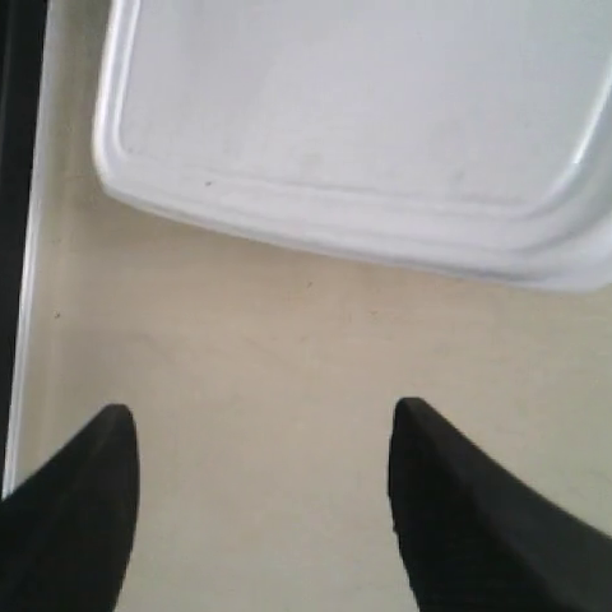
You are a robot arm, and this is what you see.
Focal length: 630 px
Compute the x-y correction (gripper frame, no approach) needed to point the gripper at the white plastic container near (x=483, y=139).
right by 5.1 centimeters, up by 5.2 centimeters
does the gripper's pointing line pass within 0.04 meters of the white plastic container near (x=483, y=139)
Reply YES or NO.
NO
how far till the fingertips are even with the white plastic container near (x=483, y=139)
4.1 centimeters
